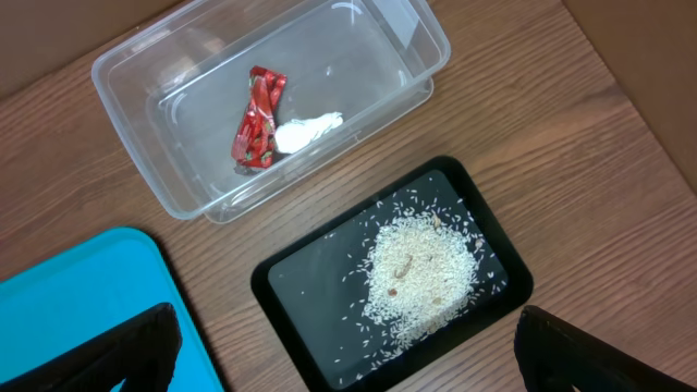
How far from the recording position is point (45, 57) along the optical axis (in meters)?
0.423

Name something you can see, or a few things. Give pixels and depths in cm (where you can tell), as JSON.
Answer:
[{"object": "black tray", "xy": [294, 284], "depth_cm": 42.2}, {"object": "clear plastic tub", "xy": [130, 65]}]

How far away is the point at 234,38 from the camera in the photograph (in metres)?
0.422

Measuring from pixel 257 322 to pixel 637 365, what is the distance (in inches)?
16.16

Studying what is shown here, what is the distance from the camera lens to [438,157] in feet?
1.366

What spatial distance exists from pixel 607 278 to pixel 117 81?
1.941ft

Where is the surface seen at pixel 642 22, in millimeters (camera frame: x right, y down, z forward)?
(322, -187, 380)

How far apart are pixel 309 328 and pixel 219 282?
12.2 centimetres

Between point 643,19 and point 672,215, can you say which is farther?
point 672,215

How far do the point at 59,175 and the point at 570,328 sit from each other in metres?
0.547

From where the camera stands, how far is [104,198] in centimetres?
43.5

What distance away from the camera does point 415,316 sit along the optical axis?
0.417m

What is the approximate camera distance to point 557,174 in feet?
1.425

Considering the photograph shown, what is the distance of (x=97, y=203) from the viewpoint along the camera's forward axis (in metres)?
0.435

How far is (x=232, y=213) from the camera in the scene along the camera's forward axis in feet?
1.410

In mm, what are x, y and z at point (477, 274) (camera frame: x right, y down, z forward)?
(158, 96, 420)
